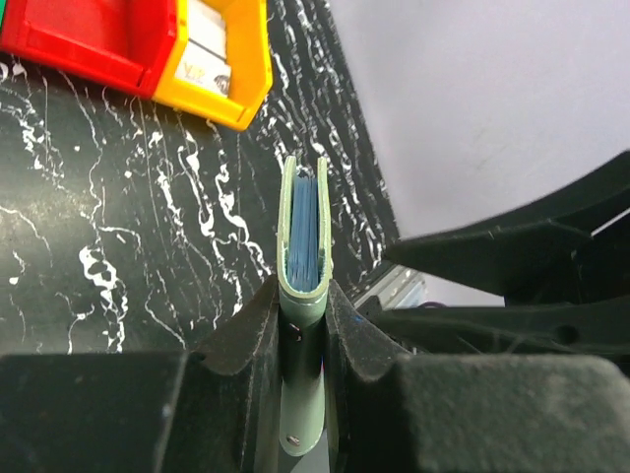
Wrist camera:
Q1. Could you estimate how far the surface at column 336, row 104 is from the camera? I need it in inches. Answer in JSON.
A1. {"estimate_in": 27.0}

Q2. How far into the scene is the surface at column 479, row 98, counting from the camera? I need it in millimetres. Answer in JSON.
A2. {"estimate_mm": 646}

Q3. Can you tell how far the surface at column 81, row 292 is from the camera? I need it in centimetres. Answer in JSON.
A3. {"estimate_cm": 33.1}

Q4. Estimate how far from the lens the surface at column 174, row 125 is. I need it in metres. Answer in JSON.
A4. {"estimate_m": 0.428}

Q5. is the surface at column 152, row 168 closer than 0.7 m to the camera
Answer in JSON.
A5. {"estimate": true}

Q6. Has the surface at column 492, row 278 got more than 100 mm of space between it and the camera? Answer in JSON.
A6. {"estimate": true}

